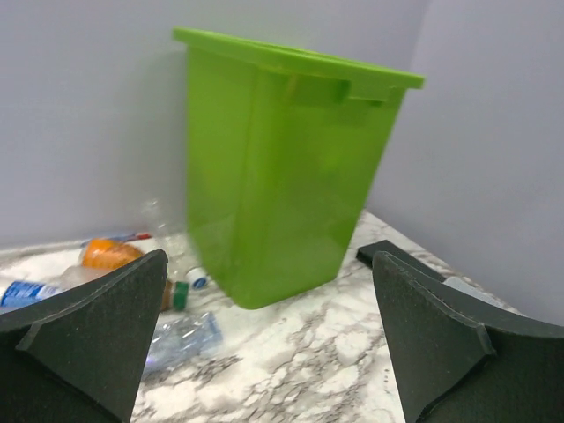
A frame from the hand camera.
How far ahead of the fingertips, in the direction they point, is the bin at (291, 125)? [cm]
26.2

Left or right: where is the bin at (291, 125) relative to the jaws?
right

